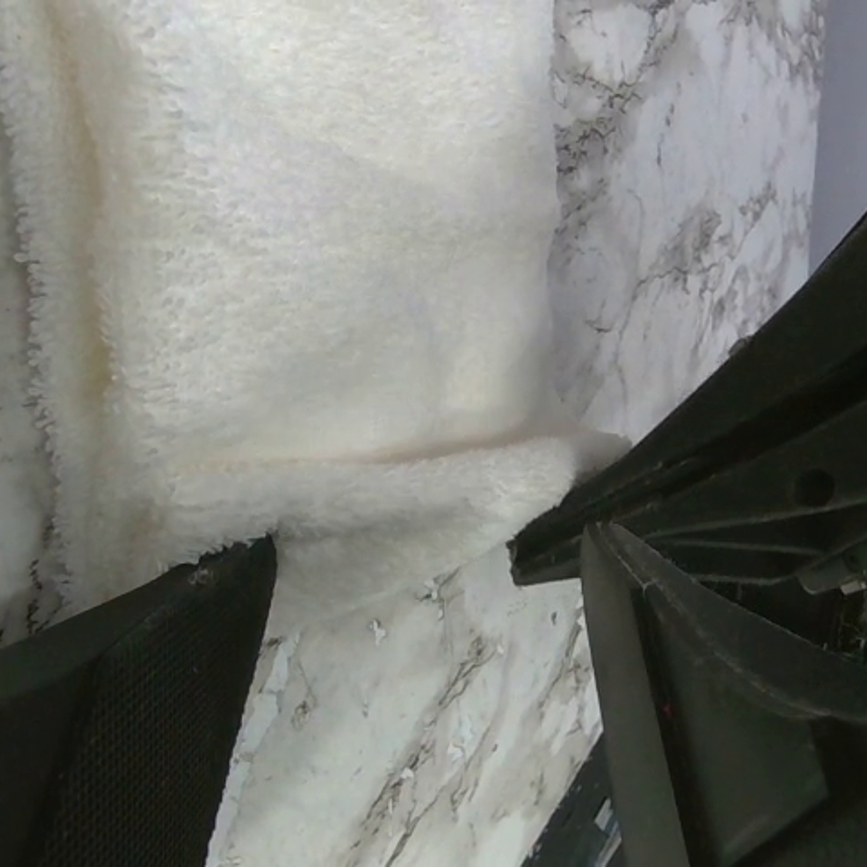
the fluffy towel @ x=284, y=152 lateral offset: left 2.2 cm
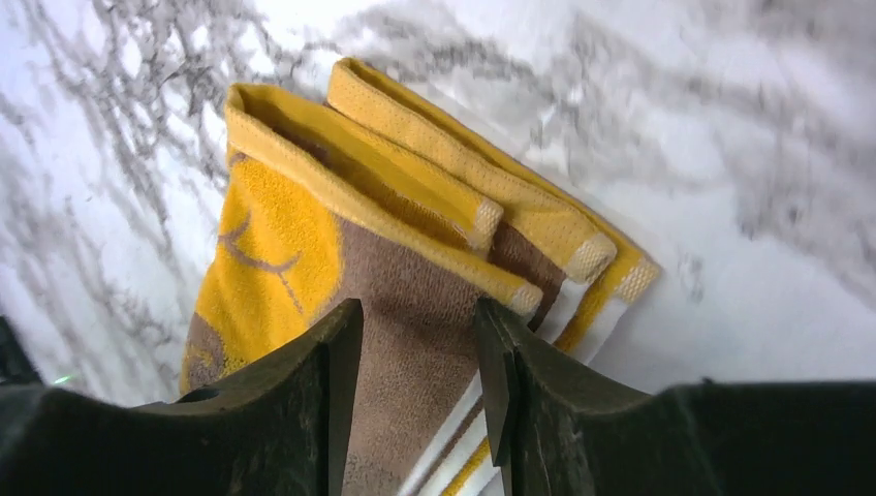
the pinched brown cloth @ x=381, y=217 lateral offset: left 1.2 cm
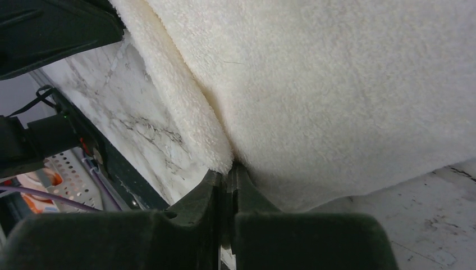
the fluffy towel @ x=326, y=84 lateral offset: right 3.9 cm
